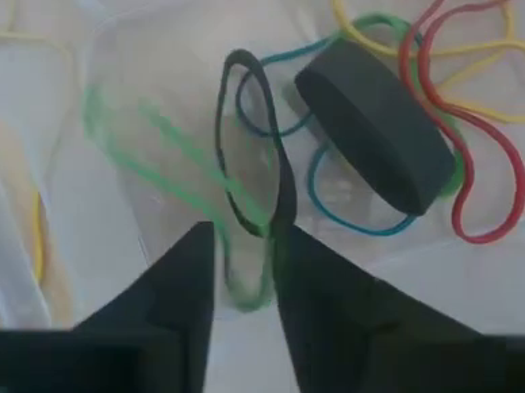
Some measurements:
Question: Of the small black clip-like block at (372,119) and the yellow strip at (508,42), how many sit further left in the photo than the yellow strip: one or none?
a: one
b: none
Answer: a: one

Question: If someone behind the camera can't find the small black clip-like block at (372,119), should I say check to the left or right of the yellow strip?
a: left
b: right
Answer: a: left

